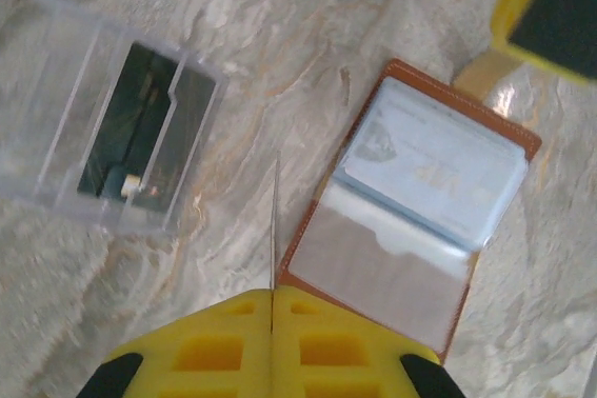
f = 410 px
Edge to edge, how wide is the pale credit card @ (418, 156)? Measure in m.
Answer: 0.069 m
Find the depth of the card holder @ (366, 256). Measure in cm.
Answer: 23.4 cm
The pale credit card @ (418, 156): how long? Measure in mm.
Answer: 96 mm
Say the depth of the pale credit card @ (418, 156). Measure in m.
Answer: 0.239 m
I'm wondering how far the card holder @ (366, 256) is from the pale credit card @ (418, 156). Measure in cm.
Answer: 6.5 cm
